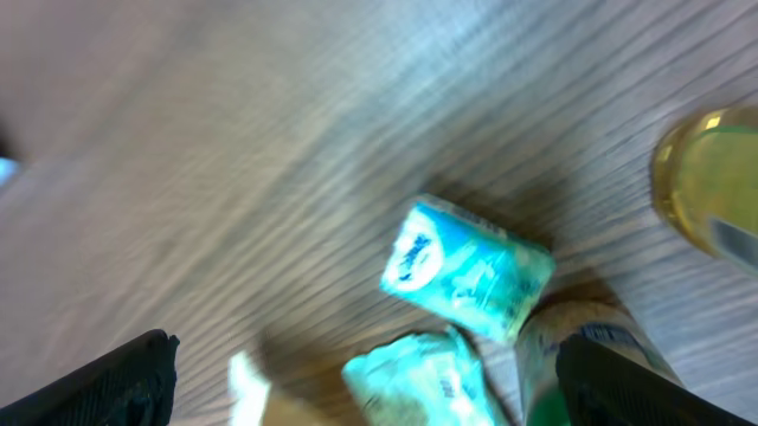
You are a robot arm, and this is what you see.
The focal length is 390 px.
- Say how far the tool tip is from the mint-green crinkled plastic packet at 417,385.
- Close to 141 mm.
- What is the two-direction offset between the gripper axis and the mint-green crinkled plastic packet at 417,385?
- It's 23 mm right and 110 mm down in the gripper's frame.
